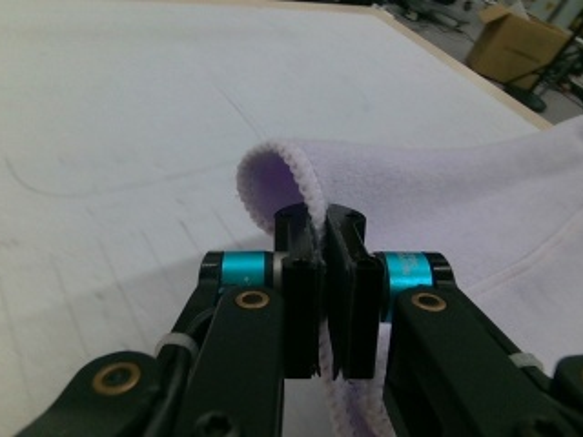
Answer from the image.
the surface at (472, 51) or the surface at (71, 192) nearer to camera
Looks like the surface at (71, 192).

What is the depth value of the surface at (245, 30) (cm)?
38.2 cm from the camera.

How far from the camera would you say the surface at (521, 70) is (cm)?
It's roughly 249.9 cm from the lens.

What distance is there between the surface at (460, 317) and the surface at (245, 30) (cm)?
I'd say 38.0 cm.

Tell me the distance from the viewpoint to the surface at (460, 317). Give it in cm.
Depth: 6.7 cm.

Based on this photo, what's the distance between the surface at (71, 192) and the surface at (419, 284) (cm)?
17.3 cm

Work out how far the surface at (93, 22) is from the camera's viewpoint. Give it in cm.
It's about 30.7 cm away.

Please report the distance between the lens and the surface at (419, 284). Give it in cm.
The surface at (419, 284) sits about 8.1 cm away.

